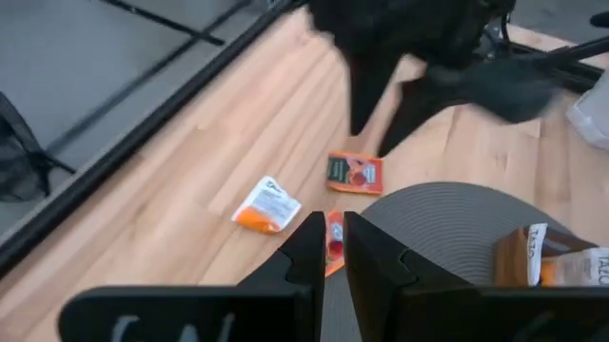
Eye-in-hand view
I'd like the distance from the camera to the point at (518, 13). about 249.4 cm
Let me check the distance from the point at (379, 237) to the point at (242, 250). about 29.8 cm
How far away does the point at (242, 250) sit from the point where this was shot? about 35.6 cm
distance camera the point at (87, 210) about 36.9 cm
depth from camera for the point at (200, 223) about 37.1 cm
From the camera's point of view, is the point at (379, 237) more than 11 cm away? nope
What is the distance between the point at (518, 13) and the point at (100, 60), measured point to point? about 309.0 cm
